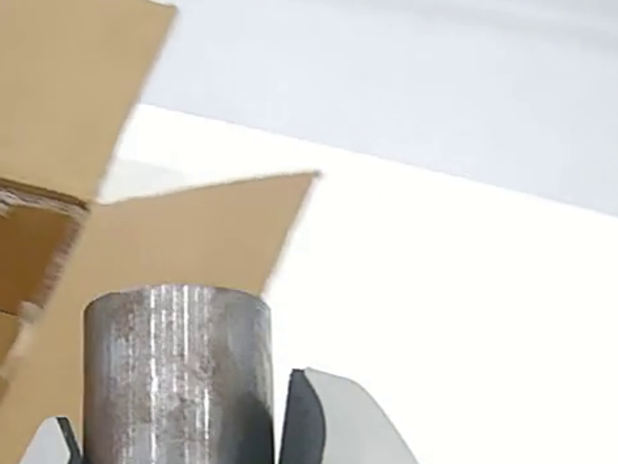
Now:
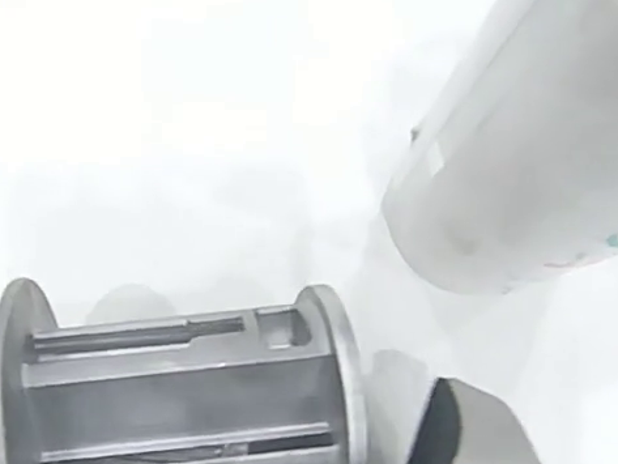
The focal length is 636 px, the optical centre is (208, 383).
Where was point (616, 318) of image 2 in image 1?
out of view
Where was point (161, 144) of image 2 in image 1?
out of view
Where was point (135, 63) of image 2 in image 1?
out of view
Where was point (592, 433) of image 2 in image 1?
out of view
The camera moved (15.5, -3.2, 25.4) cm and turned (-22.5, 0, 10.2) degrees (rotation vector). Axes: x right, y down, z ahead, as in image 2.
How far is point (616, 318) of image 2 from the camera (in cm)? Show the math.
Match in image 1: out of view, so can't triangulate
Depth ≈ 12.7 cm
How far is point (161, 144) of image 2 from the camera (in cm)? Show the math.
Match in image 1: out of view, so can't triangulate
Depth ≈ 13.3 cm
